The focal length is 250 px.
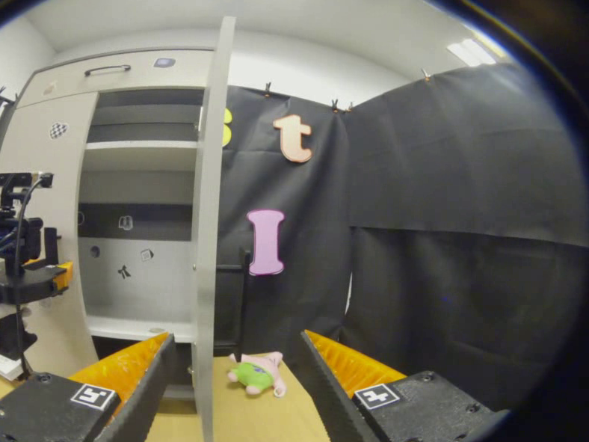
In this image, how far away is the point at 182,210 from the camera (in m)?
0.550

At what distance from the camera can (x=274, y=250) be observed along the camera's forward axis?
0.811 m

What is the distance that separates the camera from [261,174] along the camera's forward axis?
31.51 inches

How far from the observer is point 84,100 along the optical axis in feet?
0.784

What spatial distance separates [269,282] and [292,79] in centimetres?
91.2

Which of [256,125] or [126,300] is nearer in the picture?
[126,300]

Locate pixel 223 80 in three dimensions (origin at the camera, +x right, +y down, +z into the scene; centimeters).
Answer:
(-3.6, -10.6, 13.3)

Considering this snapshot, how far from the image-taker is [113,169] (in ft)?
1.410

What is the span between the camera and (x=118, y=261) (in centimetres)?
48.3

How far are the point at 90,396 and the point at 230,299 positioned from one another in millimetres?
774

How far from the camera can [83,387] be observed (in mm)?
40

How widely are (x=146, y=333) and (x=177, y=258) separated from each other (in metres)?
0.267

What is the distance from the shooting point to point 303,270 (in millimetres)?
885

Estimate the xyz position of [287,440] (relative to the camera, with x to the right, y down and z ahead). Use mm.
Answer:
(39, 563, 352)

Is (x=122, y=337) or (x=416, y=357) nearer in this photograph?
(x=122, y=337)

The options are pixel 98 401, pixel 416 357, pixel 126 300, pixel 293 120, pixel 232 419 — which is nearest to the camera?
pixel 98 401

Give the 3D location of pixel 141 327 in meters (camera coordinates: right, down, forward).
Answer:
(-0.268, 0.215, 0.340)

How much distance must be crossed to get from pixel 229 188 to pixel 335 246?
0.465 metres

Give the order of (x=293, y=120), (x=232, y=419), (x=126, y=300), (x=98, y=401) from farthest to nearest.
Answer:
(x=293, y=120), (x=126, y=300), (x=232, y=419), (x=98, y=401)

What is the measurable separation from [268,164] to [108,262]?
59.9cm

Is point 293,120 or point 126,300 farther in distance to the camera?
point 293,120

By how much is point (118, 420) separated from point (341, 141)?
1062 mm

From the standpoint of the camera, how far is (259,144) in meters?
0.801
